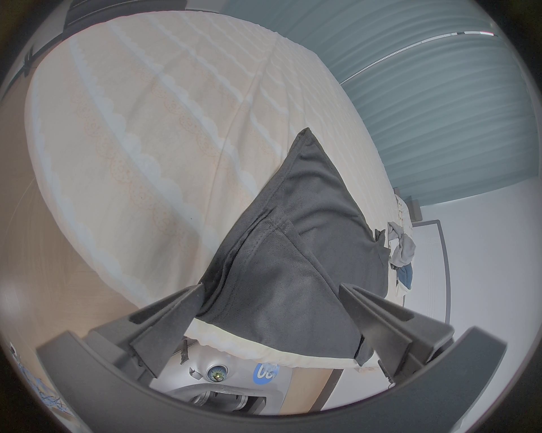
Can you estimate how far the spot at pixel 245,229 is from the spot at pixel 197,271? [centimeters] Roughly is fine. approx. 6 cm
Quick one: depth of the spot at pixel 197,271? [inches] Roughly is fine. approx. 4 in
